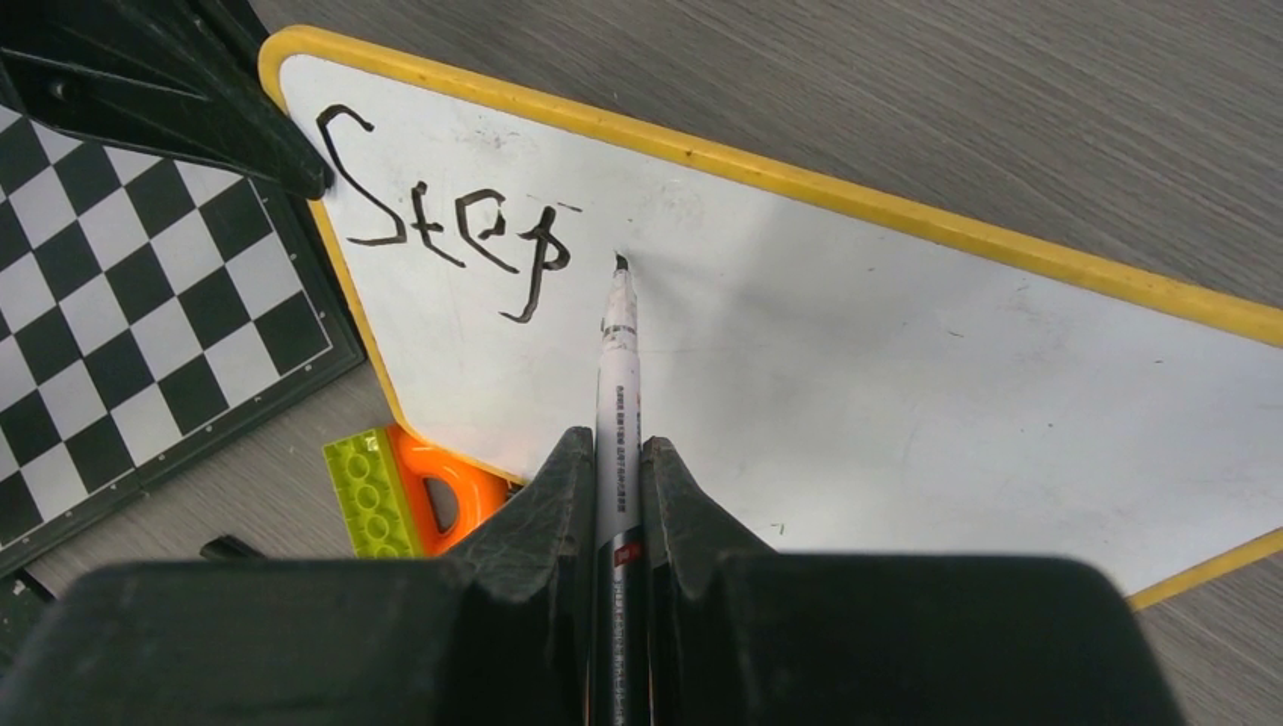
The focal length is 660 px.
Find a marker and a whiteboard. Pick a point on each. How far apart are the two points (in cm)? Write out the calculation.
Marker: pixel (621, 672), depth ≈ 9.4 cm
Whiteboard: pixel (911, 400), depth ≈ 17.8 cm
Difference across the image ≈ 8.5 cm
Depth difference = 17.8 - 9.4 = 8.4 cm
Distance = √(difference across the image² + depth difference²) = √(8.5² + 8.4²) = 12.0 cm
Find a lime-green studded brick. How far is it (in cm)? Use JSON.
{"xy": [359, 457], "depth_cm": 33.2}
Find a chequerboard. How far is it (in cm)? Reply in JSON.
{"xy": [176, 325], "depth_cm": 36.0}
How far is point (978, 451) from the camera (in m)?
0.183
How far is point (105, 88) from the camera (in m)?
0.183
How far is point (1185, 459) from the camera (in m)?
0.158
